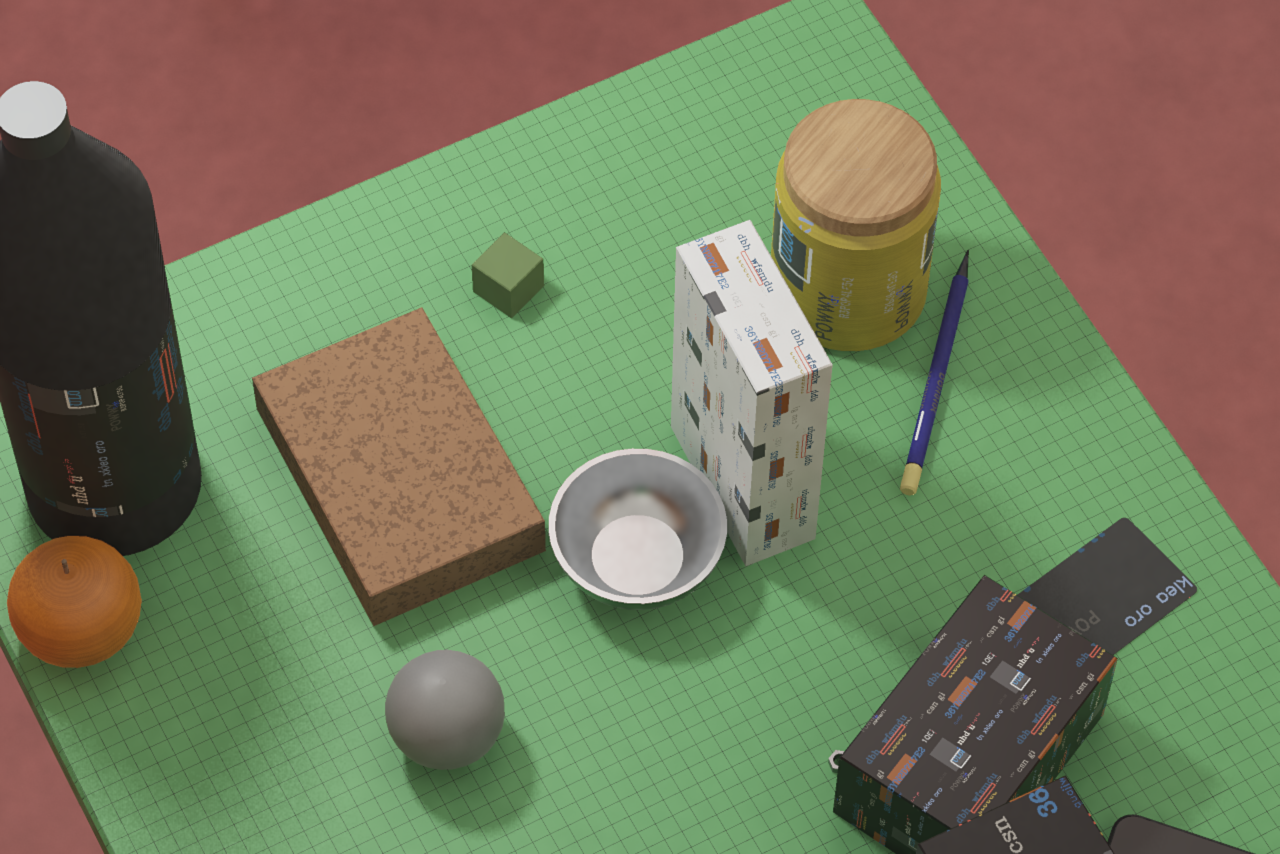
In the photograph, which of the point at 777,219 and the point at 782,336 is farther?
the point at 777,219

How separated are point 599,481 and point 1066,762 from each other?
0.27 m

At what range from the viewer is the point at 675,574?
181.7cm

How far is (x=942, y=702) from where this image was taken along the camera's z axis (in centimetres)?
172.0

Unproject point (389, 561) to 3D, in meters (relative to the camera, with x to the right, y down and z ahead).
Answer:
(-0.121, 0.065, 1.789)

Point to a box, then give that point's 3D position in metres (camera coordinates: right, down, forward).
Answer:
(973, 721), at (0.154, 0.136, 1.715)

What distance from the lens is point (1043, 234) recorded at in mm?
2991

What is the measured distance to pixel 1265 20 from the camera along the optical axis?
10.192ft

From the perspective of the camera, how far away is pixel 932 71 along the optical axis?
10.091 ft

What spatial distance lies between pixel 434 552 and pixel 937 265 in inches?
12.54

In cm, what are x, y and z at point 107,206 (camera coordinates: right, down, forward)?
(-23.3, -9.7, 162.1)

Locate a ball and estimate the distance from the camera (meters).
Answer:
[444, 709], 1.722 meters

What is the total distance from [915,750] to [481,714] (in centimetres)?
20.3

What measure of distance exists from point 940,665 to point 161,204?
140.5 centimetres

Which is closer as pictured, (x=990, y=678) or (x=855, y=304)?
(x=990, y=678)

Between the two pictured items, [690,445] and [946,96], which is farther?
[946,96]

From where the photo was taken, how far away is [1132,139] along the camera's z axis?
3.04 metres

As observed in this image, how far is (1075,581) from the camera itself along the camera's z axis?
1821mm

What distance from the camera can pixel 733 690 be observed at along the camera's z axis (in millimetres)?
1789
